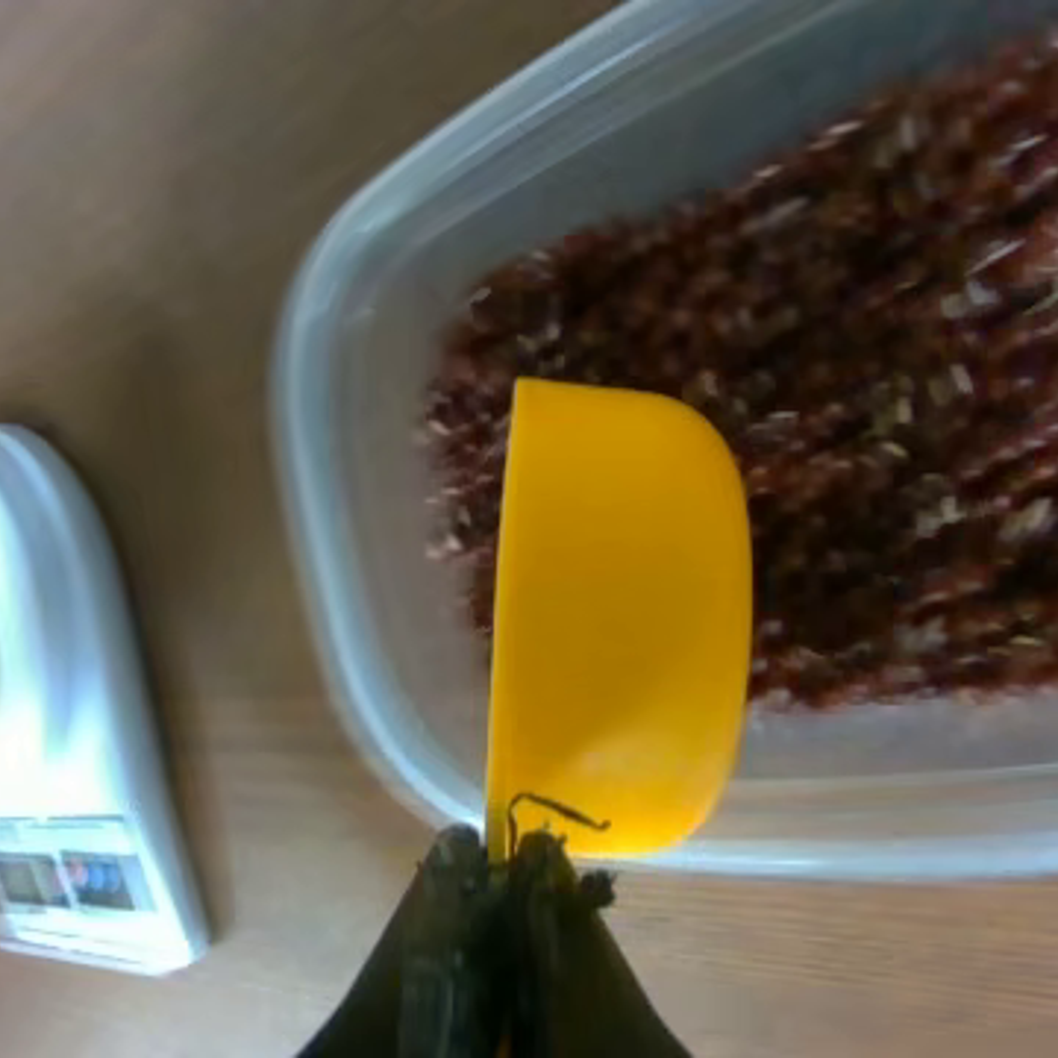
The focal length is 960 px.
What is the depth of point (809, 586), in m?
0.16
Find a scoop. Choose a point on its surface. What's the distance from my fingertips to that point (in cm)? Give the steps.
Where the fingertips would meet: pixel (507, 878), depth ≈ 9.5 cm
Scoop: pixel (624, 539), depth ≈ 11.9 cm
Ahead = object depth - fingertip depth = 11.9 - 9.5 = 2.4 cm
Right of the fingertips ≈ 1.4 cm
Down from the fingertips ≈ -3.3 cm
Distance = √(ahead² + right² + down²) = √(2.4² + 1.4² + (-3.3)²) = 4.3 cm
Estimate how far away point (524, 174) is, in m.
0.15
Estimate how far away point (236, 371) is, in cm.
30.8
